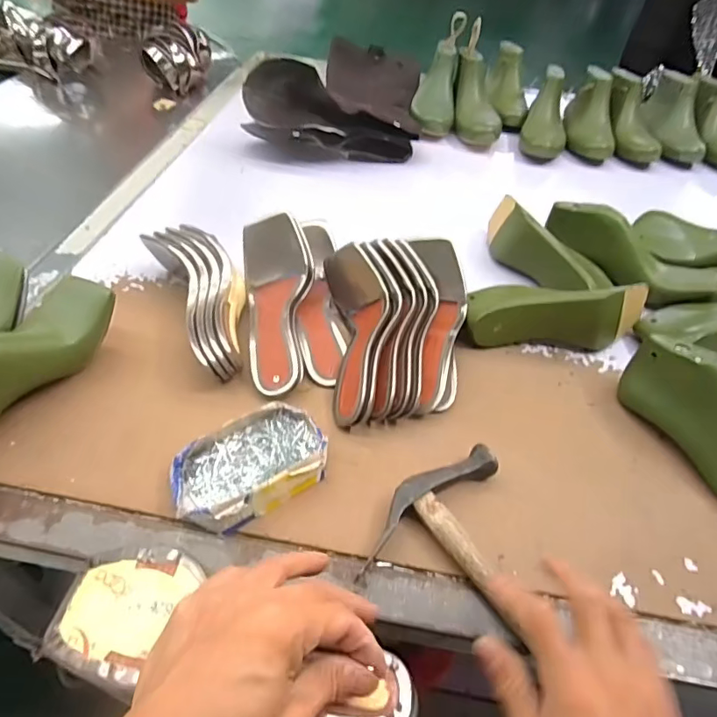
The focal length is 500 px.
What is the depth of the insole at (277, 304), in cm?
55.1
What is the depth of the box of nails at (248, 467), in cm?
43.4
